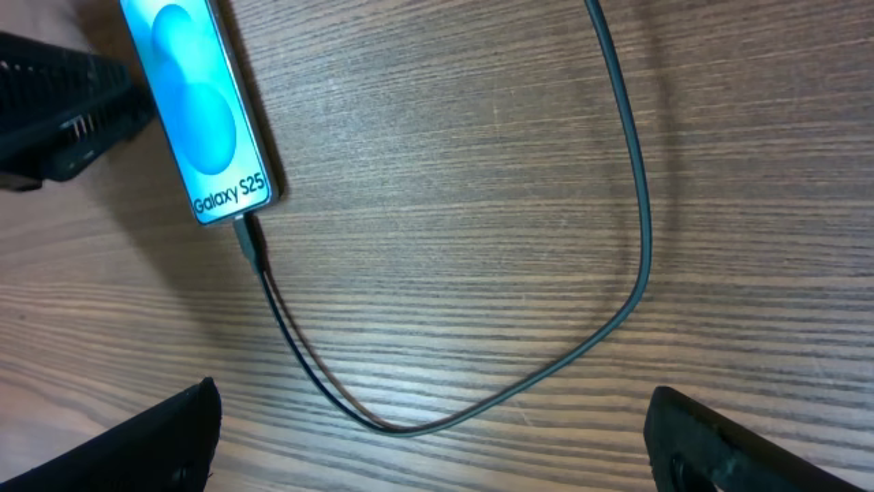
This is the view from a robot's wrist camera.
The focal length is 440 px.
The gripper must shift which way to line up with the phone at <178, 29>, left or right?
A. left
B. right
A
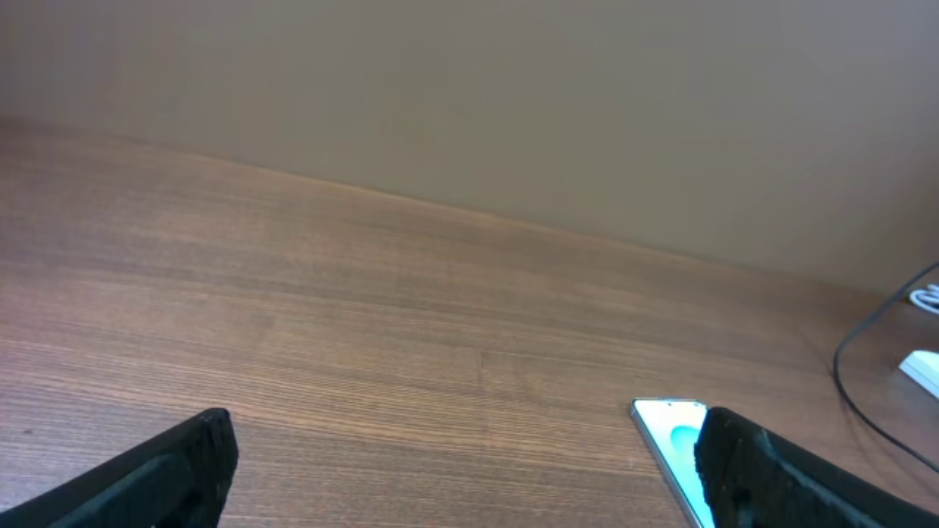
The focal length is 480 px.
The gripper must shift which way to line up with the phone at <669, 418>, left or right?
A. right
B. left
A
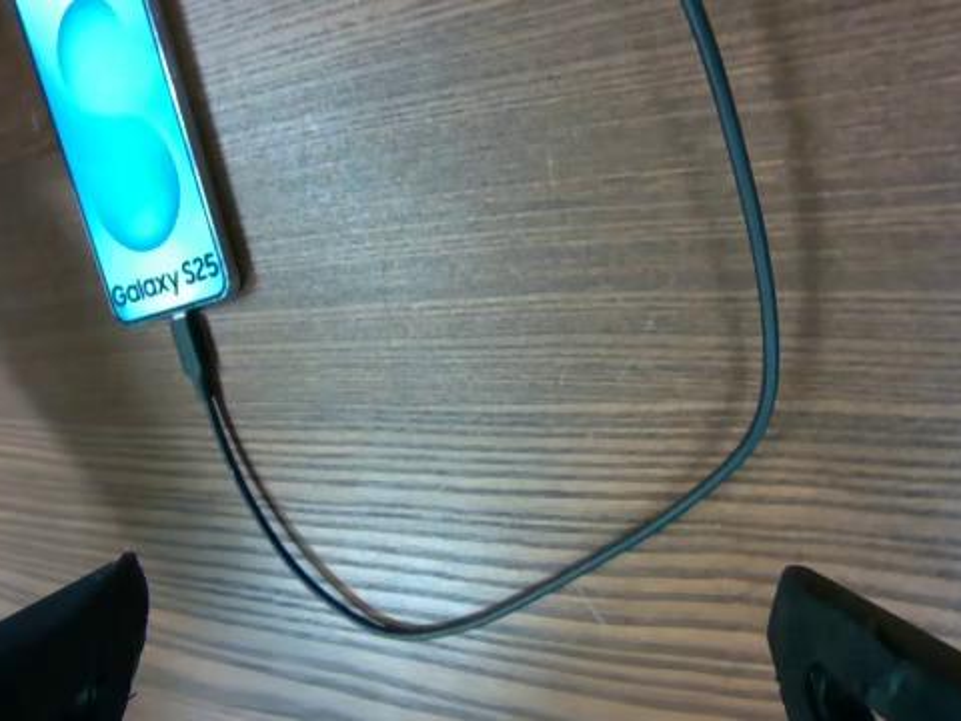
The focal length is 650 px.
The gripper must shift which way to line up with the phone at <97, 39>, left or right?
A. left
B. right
A
